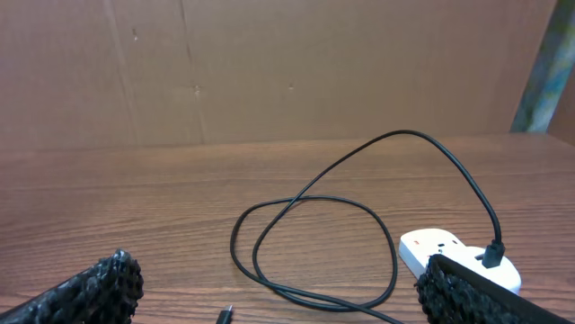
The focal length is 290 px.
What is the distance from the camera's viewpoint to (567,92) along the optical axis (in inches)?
23.05

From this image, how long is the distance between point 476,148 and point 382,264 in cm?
39.6

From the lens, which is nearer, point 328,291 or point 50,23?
point 328,291

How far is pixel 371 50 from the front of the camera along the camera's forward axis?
0.56m

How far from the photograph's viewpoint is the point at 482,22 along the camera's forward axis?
543mm

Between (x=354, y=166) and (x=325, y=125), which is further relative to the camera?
(x=325, y=125)

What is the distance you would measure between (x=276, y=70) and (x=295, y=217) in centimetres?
31.2

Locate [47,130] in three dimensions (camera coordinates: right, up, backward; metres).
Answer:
(-0.519, 0.065, -0.630)

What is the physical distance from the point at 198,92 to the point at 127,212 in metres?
0.28

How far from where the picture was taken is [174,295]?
303 millimetres

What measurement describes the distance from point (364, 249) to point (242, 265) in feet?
0.48

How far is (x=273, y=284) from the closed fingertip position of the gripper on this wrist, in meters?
0.23

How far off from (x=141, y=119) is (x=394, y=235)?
0.54 metres

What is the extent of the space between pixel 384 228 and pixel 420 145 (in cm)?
28.9

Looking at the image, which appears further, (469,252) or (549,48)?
(549,48)

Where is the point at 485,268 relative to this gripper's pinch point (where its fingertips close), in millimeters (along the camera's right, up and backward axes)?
(172, -57, -152)

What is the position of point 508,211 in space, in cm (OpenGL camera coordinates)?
(31.3, -7.1, -40.2)

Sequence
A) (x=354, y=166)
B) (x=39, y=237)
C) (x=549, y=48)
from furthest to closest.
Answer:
(x=549, y=48), (x=354, y=166), (x=39, y=237)

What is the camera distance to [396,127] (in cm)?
63.4

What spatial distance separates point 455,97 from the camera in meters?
0.61

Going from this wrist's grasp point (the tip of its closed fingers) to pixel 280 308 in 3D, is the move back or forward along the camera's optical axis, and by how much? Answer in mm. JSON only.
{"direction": "forward", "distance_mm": 191}

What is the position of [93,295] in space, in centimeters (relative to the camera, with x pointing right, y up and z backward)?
(-4.7, -3.3, -7.2)

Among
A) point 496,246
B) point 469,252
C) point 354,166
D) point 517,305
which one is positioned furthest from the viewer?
point 354,166

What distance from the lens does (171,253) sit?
0.36 m

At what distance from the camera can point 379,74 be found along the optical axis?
58.4cm

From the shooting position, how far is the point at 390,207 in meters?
0.42

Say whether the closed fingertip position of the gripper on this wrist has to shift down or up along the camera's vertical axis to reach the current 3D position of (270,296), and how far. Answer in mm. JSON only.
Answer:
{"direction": "down", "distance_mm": 104}
